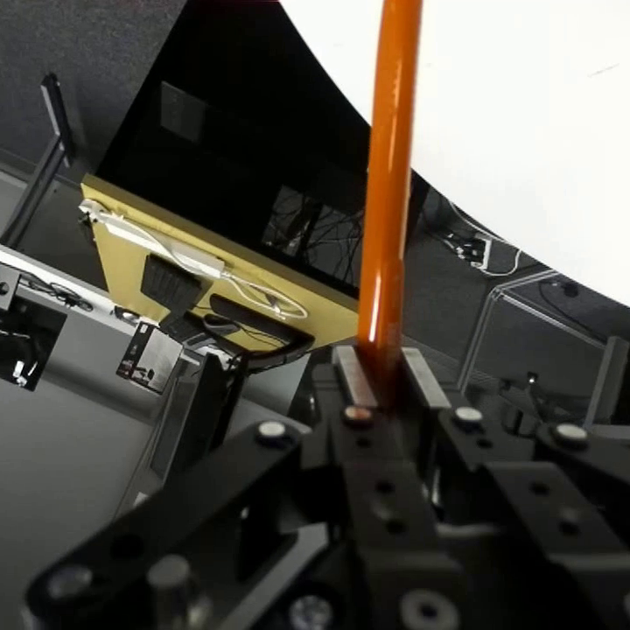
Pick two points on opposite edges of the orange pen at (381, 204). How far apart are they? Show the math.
Real size ≈ 1.1 cm
Edges: (364, 204), (409, 206)
Size in the image = √((409 - 364)² + (206 - 204)²) = 45 px
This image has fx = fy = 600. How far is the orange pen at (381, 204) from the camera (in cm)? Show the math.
Distance from the camera = focal length × real size / size in the image = 600 × 1.1 / 45 = 14.7 cm
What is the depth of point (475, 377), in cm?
389.3
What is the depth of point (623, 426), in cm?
224.7
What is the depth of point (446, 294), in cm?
290.6
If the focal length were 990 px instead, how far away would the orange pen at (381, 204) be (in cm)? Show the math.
Distance from the camera = focal length × real size / size in the image = 990 × 1.1 / 45 = 24.2 cm
